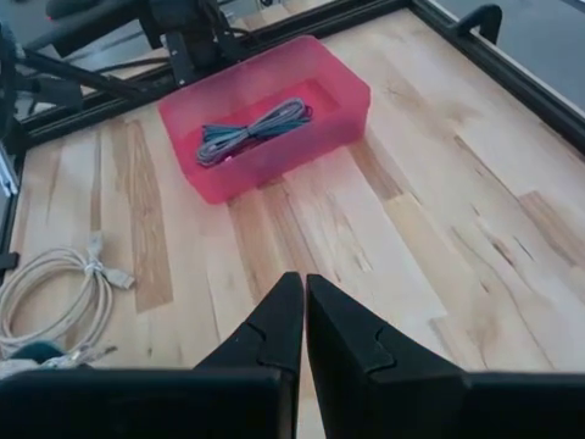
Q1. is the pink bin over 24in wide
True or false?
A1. false

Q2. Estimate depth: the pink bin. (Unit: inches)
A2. 24.5in

